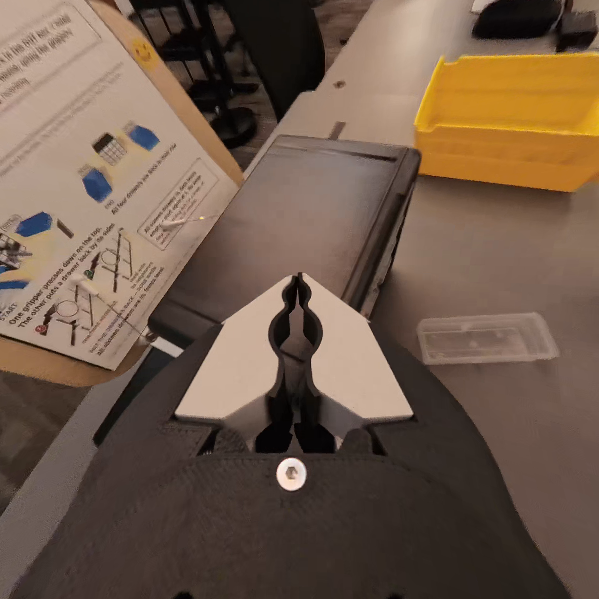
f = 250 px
<question>Out of the cabinet at pixel (x=291, y=210) and the drawer at pixel (x=486, y=341), which is closer in?
A) the cabinet
B) the drawer</question>
<answer>A</answer>
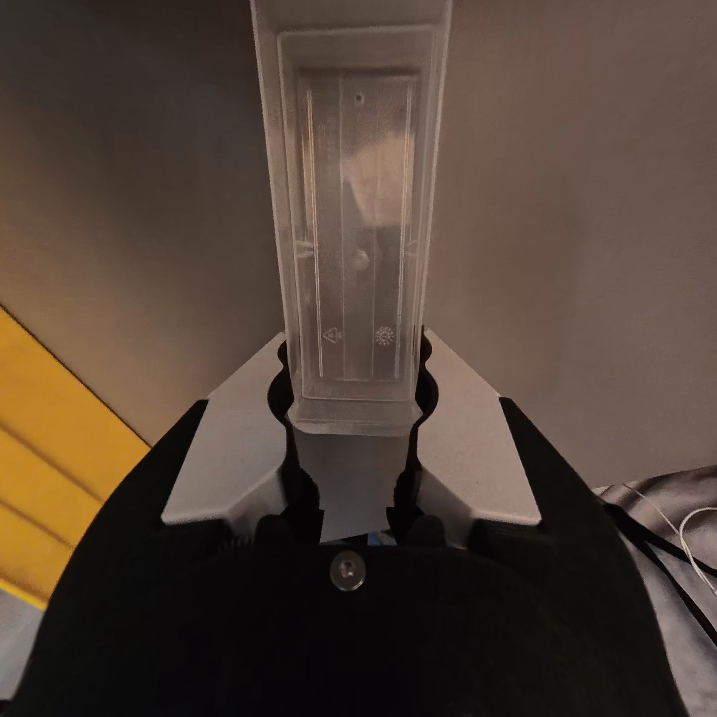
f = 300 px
<question>Out of the spot at (x=243, y=516) and the spot at (x=330, y=387), which is closer in?
A) the spot at (x=243, y=516)
B) the spot at (x=330, y=387)</question>
<answer>A</answer>
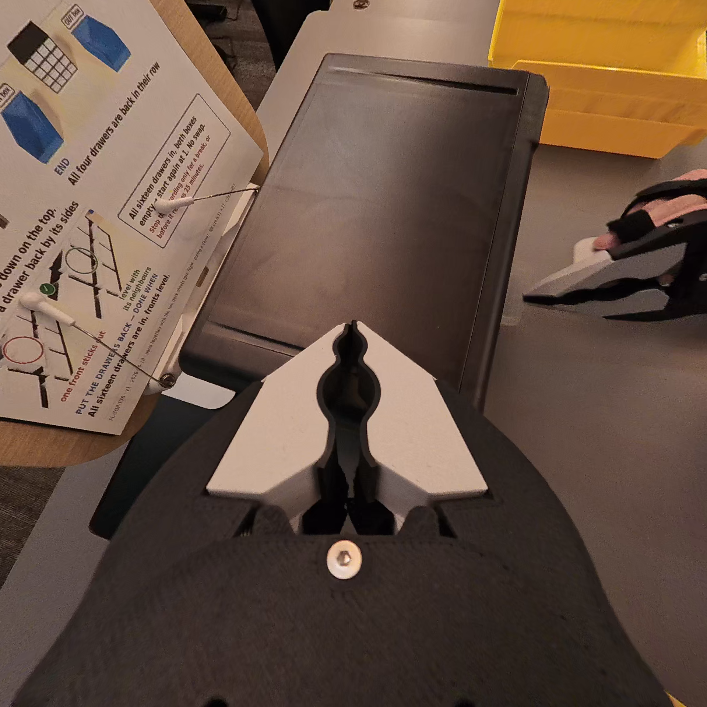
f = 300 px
<question>Out of the black cabinet at pixel (x=382, y=214) and the grey table at pixel (x=573, y=497), which is closer in?
A) the black cabinet
B) the grey table</question>
<answer>A</answer>
